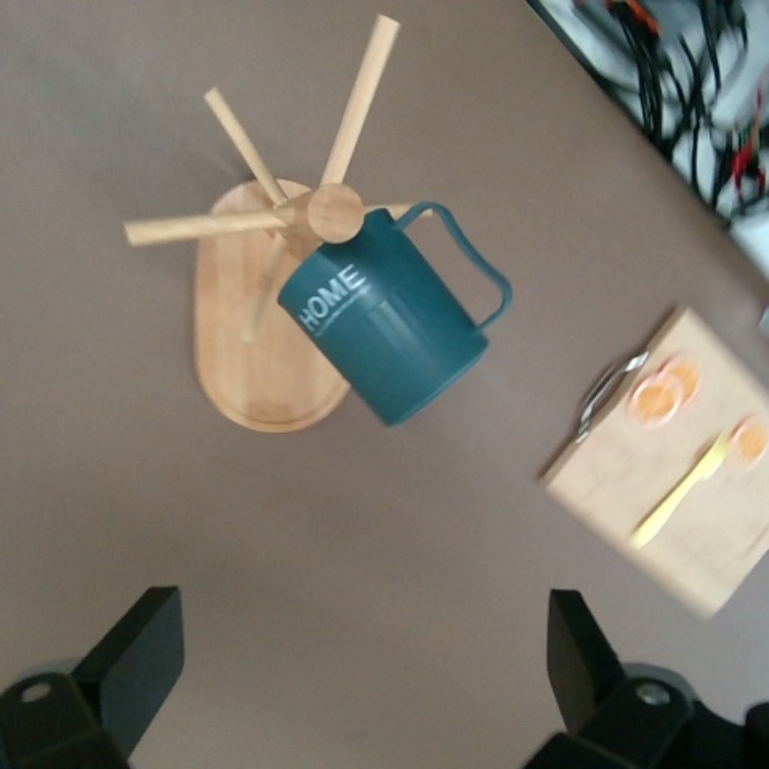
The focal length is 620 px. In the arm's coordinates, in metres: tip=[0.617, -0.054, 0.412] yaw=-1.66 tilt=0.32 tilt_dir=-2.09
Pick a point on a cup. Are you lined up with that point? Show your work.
Cup: at (369, 300)
Spot straight below the gripper: (256, 367)
Offset right in the picture ≈ 0.045 m
Offset up in the picture ≈ 0.073 m
Picture right, in the arm's axes = (cos(yaw), sin(yaw)) = (cos(-1.66), sin(-1.66)) = (-0.089, -0.996)
Picture up, in the arm's axes = (-sin(yaw), cos(yaw)) = (0.996, -0.089)
Move = offset right · picture right + offset up · picture up = 0.045 · (-0.089, -0.996) + 0.073 · (0.996, -0.089) = (0.069, -0.051) m
Target = tip + move = (0.617, -0.054) + (0.069, -0.051) = (0.686, -0.105) m
Distance to move = √(0.069² + (-0.051)²) = 0.086 m
Lined up (within 0.02 m)? 0.086 ≥ 0.02, so no
